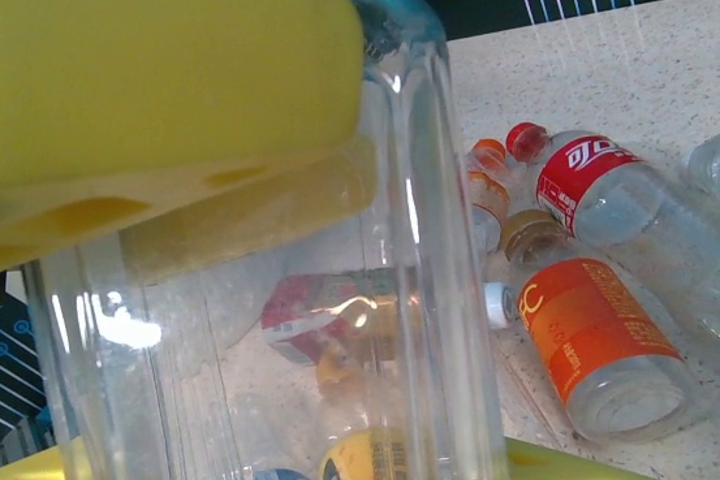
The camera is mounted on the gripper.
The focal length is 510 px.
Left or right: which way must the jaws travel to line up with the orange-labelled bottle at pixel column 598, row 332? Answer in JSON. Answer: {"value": "right"}
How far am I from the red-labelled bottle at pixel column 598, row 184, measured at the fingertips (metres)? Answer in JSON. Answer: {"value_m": 0.293}
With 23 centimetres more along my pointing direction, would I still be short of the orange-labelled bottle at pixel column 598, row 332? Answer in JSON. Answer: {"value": false}
